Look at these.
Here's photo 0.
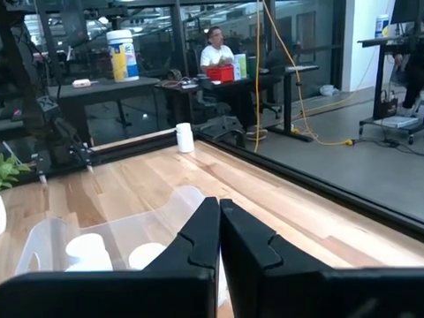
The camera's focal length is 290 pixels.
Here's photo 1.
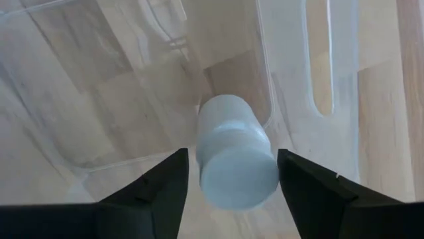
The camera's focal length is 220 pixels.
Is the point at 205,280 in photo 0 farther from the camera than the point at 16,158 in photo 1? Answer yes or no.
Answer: no
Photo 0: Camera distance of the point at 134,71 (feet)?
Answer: about 4.2 ft
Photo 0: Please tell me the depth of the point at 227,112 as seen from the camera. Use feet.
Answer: about 9.9 ft
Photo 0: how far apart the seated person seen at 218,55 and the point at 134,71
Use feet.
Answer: about 5.3 ft
